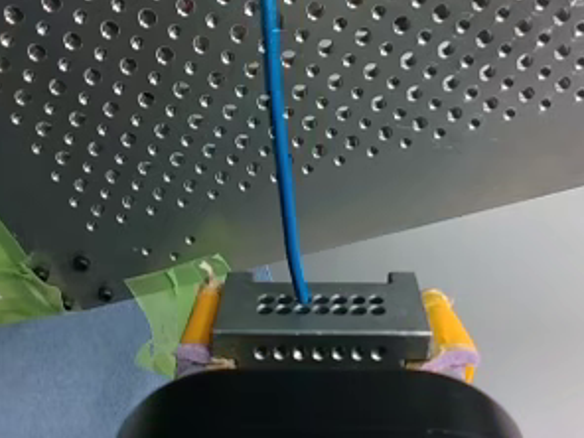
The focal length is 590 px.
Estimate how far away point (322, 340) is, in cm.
11.0
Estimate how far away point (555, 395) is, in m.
0.552
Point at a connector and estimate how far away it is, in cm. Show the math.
Location: (322, 340)
Endpoints: (213, 322), (426, 320)
Size in the image = √((426 - 213)² + (322 - 320)²) = 213 px
Real size ≈ 4.0 cm
Distance from the camera = focal length · real size / size in the image = 590 · 4.0 / 213 = 11.1 cm
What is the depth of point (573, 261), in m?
0.427
